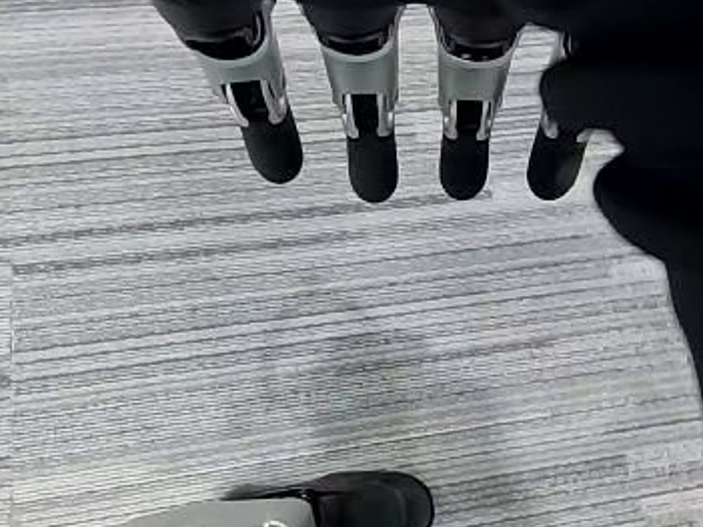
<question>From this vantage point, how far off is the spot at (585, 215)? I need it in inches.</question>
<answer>24.0 in</answer>
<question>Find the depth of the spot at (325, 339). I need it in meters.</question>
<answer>0.563 m</answer>
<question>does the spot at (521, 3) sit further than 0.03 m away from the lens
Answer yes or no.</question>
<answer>yes</answer>
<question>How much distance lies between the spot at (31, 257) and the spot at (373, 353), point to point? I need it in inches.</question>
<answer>12.3 in</answer>
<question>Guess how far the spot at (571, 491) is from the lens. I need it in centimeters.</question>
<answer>52.2 cm</answer>
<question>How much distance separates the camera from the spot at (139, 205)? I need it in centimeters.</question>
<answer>60.0 cm</answer>
